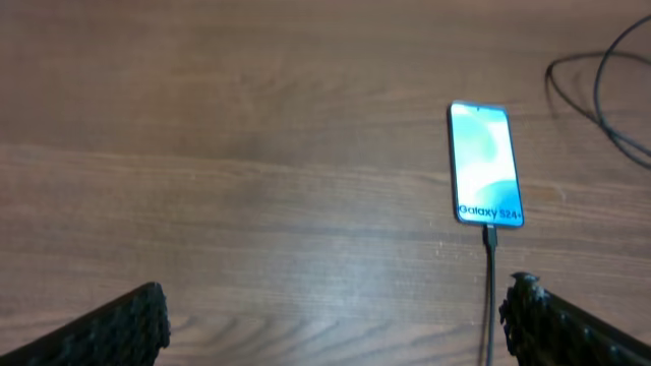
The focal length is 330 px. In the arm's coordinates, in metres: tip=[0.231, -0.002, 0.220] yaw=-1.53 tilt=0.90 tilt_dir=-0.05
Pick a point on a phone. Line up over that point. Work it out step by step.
Phone: pixel (482, 158)
Spot straight below the gripper: (297, 325)
Gap right in the image ≈ 0.207 m
Gap up in the image ≈ 0.181 m
Image right, in the arm's axes = (cos(yaw), sin(yaw)) = (cos(-1.53), sin(-1.53)) = (0.041, -0.999)
Image up, in the arm's axes = (-sin(yaw), cos(yaw)) = (0.999, 0.041)
Move = gap right * image right + gap up * image up = 0.207 * (0.041, -0.999) + 0.181 * (0.999, 0.041) = (0.189, -0.199) m
Target = tip + move = (0.231, -0.002) + (0.189, -0.199) = (0.420, -0.201) m
Distance to move = sqrt(0.189^2 + (-0.199)^2) = 0.274 m
Already lined up (within 0.02 m)? 0.274 >= 0.02, so no
